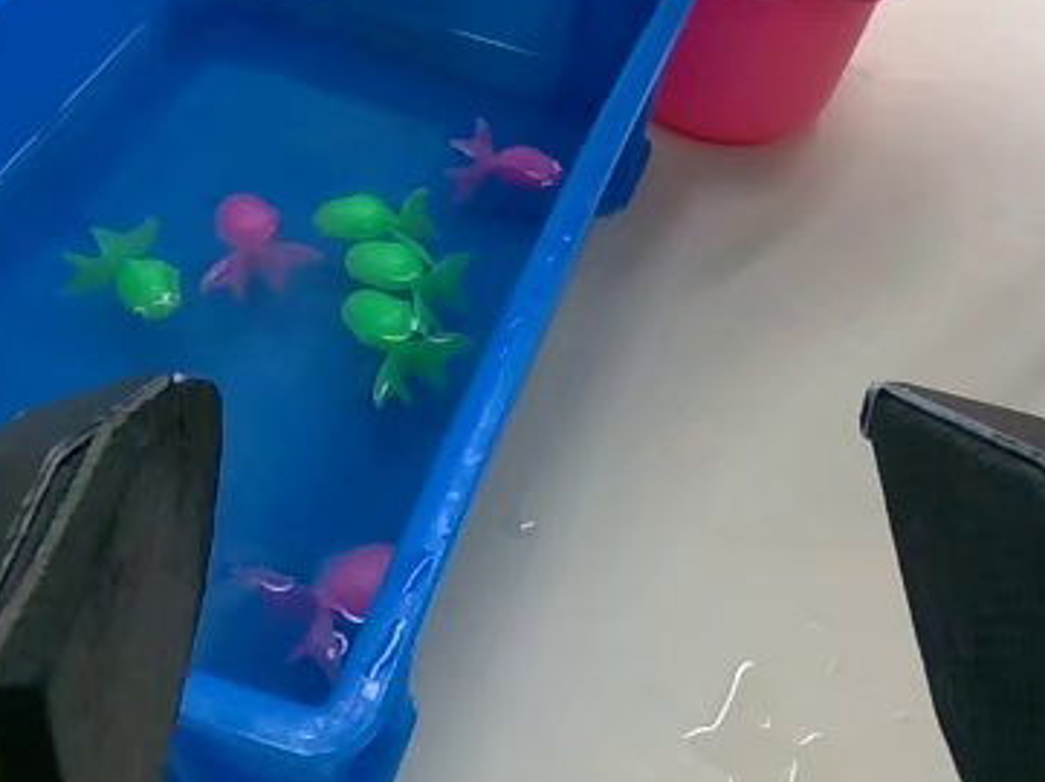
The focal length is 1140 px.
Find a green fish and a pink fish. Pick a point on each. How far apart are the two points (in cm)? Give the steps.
Green fish: pixel (146, 282), depth ≈ 31.6 cm
Pink fish: pixel (241, 221), depth ≈ 33.8 cm
Offset in the image plane ≈ 2.9 cm
Depth offset = 33.8 − 31.6 = 2.2 cm
Distance = √(offset in the image plane² + depth offset²) = √(2.9² + 2.2²) = 3.6 cm
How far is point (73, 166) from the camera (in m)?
0.354
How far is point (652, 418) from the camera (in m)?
0.338
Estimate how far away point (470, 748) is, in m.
0.262
